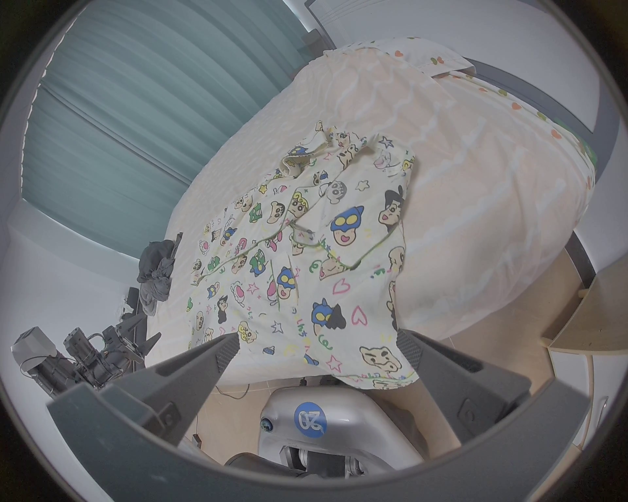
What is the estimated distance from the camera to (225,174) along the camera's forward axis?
704mm

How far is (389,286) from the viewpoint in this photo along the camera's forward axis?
0.585 feet

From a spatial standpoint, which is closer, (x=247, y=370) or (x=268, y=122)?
(x=247, y=370)

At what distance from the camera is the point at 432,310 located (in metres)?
0.158

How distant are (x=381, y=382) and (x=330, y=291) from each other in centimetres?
13.8

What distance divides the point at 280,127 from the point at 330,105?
0.257m

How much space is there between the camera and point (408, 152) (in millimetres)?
209

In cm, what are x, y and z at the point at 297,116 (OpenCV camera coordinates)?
(-5.6, -46.1, 48.5)

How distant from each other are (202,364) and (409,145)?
0.348 meters

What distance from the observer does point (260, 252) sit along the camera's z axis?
321 millimetres

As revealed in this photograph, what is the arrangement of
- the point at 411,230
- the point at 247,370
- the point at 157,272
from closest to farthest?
the point at 411,230 < the point at 247,370 < the point at 157,272

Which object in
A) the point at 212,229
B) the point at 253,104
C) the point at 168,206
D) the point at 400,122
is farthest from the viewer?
the point at 168,206

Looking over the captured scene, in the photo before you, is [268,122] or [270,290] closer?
[270,290]

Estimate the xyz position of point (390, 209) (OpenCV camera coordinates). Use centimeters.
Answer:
(9.4, -5.1, 19.4)

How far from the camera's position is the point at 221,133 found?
47.38 inches

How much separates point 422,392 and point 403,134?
69.9 cm

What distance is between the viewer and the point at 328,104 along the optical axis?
1.192 ft

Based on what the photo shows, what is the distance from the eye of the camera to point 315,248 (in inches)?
9.90

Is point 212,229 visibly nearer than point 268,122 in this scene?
Yes

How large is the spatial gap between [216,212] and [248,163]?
0.220 metres

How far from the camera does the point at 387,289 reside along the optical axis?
17.6 centimetres

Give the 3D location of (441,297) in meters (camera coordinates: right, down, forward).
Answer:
(0.140, 0.051, 0.156)

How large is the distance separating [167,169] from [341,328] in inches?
77.52
